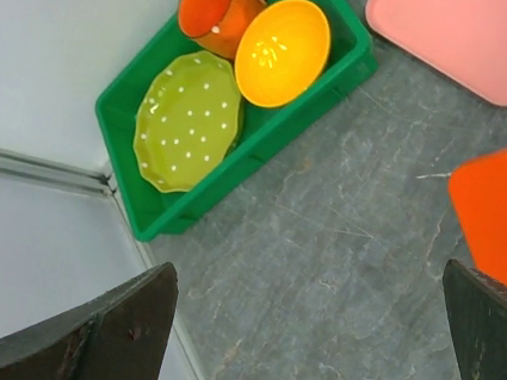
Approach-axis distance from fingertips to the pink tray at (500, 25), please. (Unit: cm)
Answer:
34.3 cm.
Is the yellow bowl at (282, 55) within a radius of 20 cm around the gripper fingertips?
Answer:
No.
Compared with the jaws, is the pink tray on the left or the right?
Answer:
Right.
